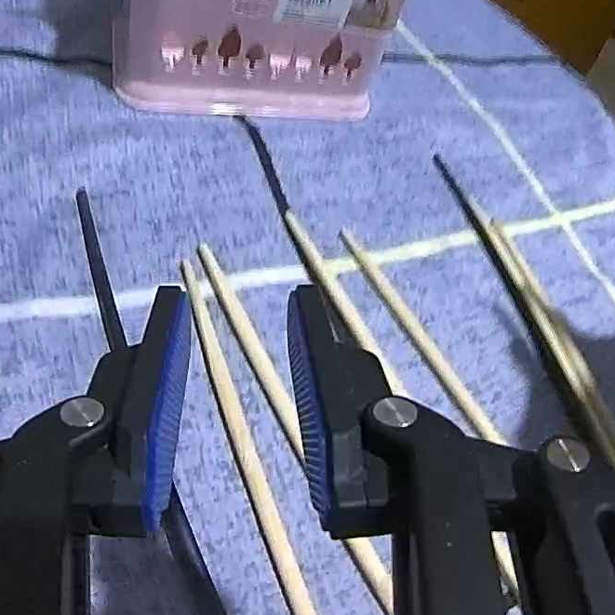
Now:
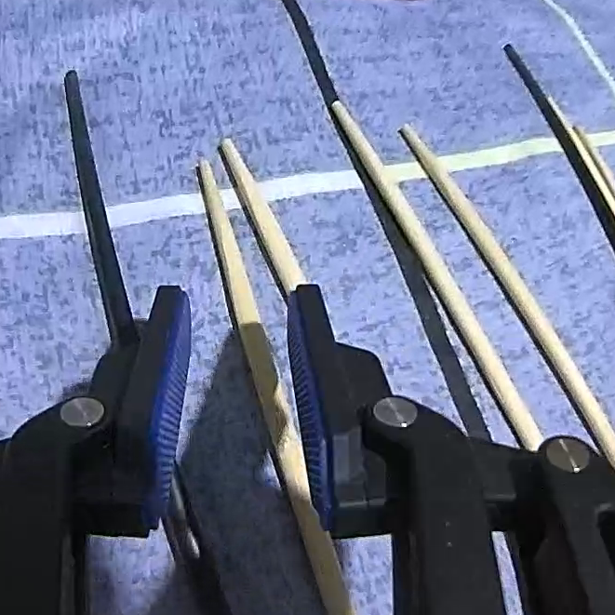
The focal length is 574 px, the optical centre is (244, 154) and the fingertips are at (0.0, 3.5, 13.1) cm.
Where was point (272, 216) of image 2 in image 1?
[237, 301]
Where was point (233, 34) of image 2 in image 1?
[206, 159]
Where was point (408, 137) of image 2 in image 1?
[346, 237]
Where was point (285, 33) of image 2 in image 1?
[248, 156]
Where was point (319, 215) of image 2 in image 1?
[273, 300]
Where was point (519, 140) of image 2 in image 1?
[440, 235]
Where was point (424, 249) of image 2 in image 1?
[356, 325]
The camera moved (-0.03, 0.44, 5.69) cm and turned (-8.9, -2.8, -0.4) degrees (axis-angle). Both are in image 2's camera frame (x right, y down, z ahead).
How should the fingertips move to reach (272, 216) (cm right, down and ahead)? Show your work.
In image 1: (237, 301)
Lens distortion: small
Without the rotation = (237, 301) rotated by (8.9, 2.8, 0.4) degrees = (264, 209)
Parallax in x = 264 − 272 = -8 px, too small to triangulate
Depth by eye ≈ 16.4 cm
Right of the camera = (x − centre x) × depth / focal length = (272 − 244) × 16.4 / 574 = 0.8 cm
Down from the camera = (y − centre y) × depth / focal length = (216 − 154) × 16.4 / 574 = 1.8 cm
From the fingertips = (right, down, depth) − fingertips = (0.8, 1.8, 16.4) − (0.0, 3.5, 13.1) = (0.8, -1.7, 3.3) cm
Between the fingers? no
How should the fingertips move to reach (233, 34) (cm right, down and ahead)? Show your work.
In image 1: (206, 159)
Lens distortion: small
Without the rotation = (206, 159) rotated by (8.9, 2.8, 0.4) degrees = (234, 69)
Parallax in y = 69 − 34 = 35 px
Pixels from centre = 69 − 154 = -85 px
Depth = (focal length × move down − pixels from centre × move ahead) / parallax = (574 × 0.44 − (-85) × 5.69) / 35 = (252.56 − (-483.65)) / 35 = 736.21 / 35 = 21.0 cm
Right of the camera = (x − centre x) × depth / focal length = (233 − 244) × 21.0 / 574 = -0.4 cm
Down from the camera = (y − centre y) × depth / focal length = (34 − 154) × 21.0 / 574 = -4.4 cm
From the fingertips = (right, down, depth) − fingertips = (-0.4, -4.4, 21.0) − (0.0, 3.5, 13.1) = (-0.4, -7.9, 7.9) cm
Between the fingers? no
